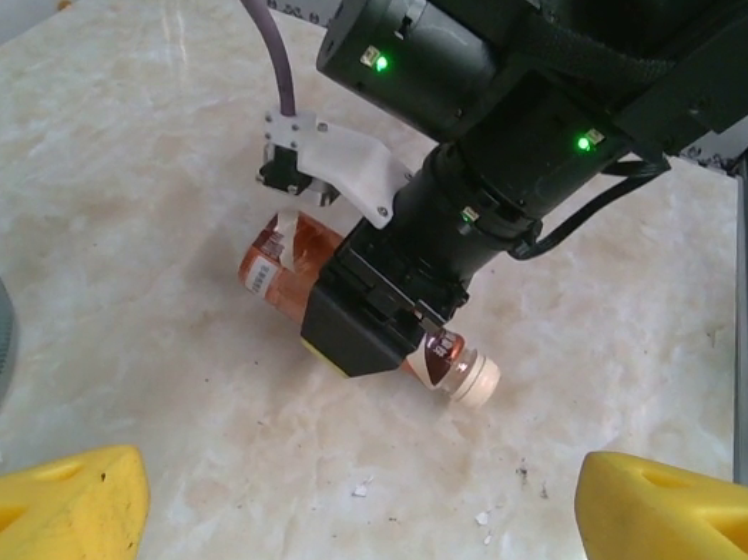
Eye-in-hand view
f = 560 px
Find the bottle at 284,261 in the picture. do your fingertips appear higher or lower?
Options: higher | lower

lower

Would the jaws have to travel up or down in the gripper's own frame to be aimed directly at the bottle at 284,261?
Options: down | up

down

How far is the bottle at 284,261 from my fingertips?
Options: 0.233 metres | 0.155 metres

0.233 metres

